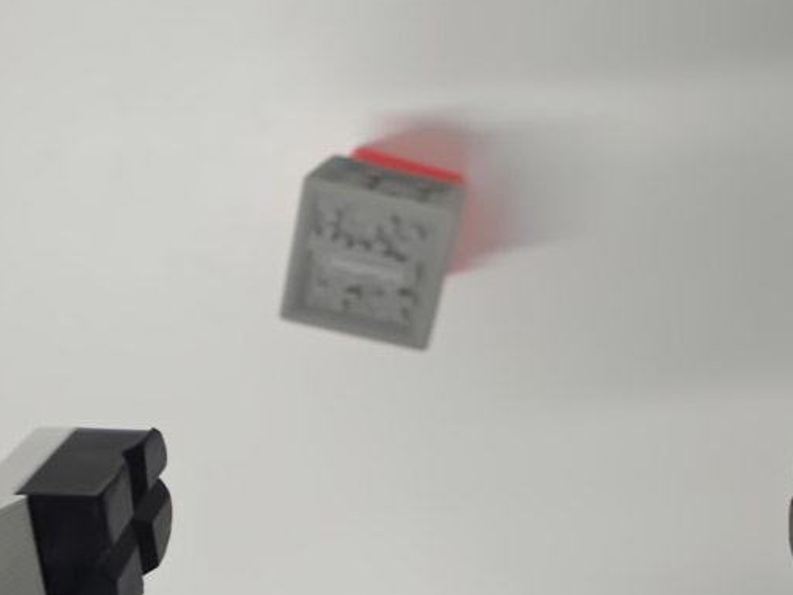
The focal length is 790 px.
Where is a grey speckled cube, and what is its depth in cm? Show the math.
Position in the image: (375, 242)
Edge pixels: (296, 233), (448, 267)
Size in the image = sqrt((448 - 296)^2 + (267 - 233)^2) = 156 px
Physical size: about 5.5 cm
Depth = focal length * physical size / size in the image = 790 * 5.5 / 156 = 27.9 cm
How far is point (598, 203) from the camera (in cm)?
37.9
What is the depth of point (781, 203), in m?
0.38
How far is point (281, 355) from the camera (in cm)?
40.0
